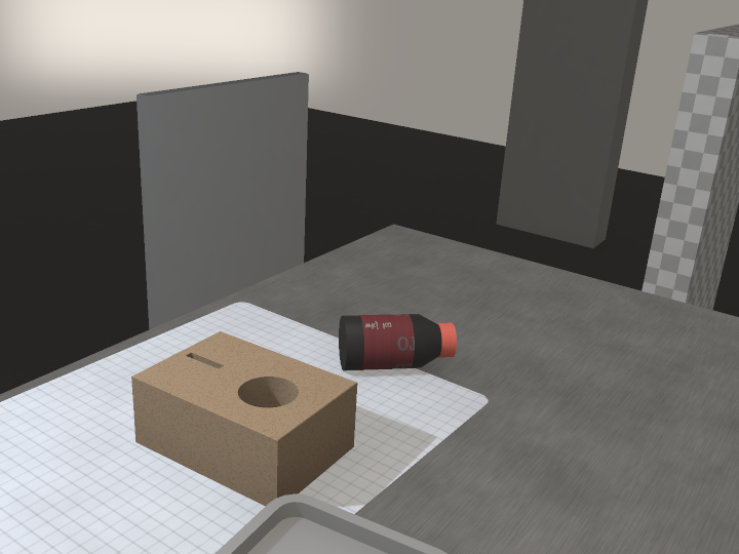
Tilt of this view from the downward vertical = 68 deg
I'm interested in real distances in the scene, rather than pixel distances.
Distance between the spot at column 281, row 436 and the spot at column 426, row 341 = 21.0 centimeters
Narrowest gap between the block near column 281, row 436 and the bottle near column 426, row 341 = 7.6 centimeters
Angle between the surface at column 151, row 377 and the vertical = 90 deg
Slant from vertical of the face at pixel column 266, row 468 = 0 deg
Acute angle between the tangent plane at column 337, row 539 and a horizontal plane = 1 deg
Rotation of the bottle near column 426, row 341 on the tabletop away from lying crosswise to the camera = 10 deg
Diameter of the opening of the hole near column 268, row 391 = 4.1 centimeters
